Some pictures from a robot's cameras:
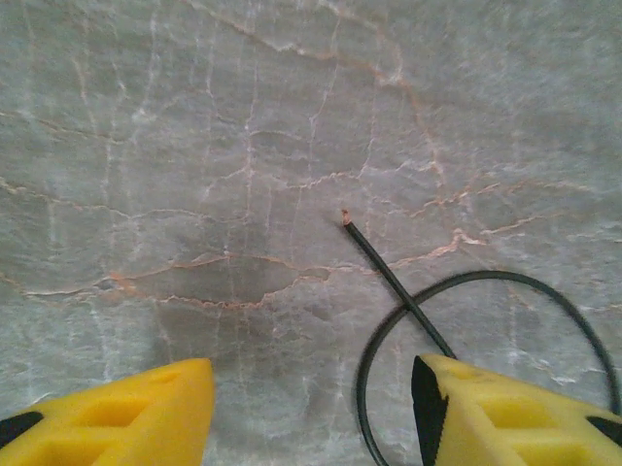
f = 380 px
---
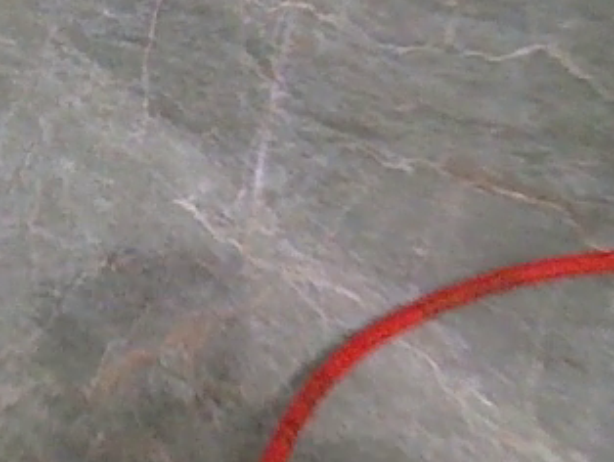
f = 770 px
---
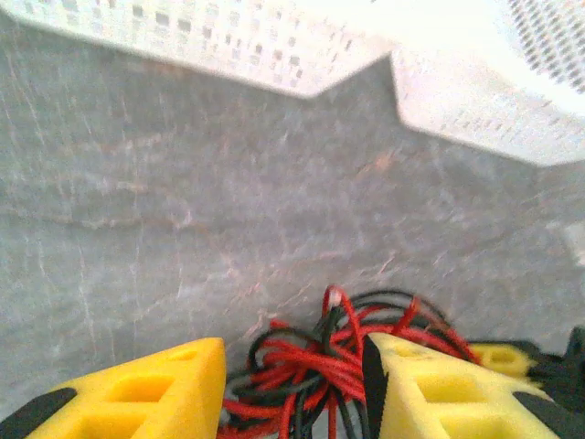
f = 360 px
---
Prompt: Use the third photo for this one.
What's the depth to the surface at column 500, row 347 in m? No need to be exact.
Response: Approximately 0.18 m

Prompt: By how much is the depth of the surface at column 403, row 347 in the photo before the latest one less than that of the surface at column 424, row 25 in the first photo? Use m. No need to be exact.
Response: 0.04 m

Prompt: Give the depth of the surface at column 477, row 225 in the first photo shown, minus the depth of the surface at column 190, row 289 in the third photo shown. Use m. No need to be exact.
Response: -0.04 m

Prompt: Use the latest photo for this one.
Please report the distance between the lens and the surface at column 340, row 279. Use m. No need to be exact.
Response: Approximately 0.23 m

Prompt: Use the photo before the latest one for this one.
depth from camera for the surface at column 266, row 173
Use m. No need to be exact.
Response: Approximately 0.11 m

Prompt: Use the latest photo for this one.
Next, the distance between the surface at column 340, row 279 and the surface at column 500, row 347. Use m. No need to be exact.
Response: Approximately 0.09 m

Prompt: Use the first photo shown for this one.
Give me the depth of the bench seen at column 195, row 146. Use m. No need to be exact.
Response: Approximately 0.13 m

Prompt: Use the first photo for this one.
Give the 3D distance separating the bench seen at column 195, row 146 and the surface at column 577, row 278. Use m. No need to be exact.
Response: Approximately 0.16 m

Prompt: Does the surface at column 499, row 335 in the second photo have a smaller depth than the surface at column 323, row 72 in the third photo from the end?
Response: Yes

